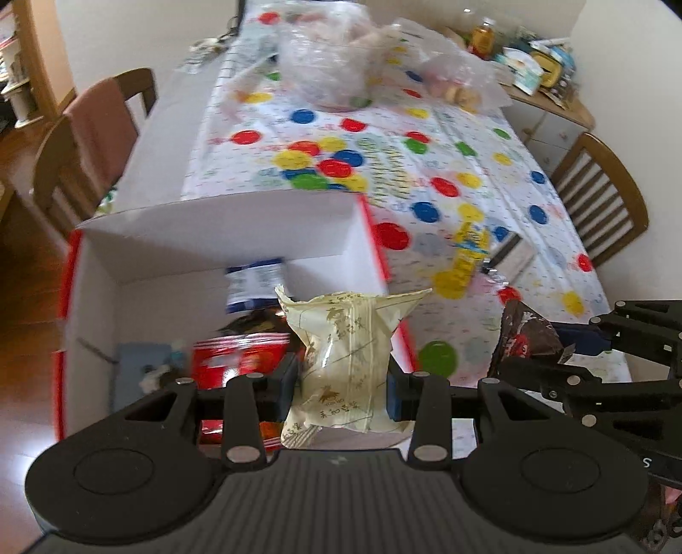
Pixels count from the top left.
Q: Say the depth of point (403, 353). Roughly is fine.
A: ~220 mm
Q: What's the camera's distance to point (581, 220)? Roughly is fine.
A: ~964 mm
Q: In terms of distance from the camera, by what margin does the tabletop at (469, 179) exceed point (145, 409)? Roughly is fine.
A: ~420 mm
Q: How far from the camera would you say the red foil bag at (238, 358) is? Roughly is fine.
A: ~259 mm
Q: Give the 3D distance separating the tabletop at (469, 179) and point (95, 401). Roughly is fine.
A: ~598 mm
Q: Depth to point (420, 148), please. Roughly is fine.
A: ~503 mm
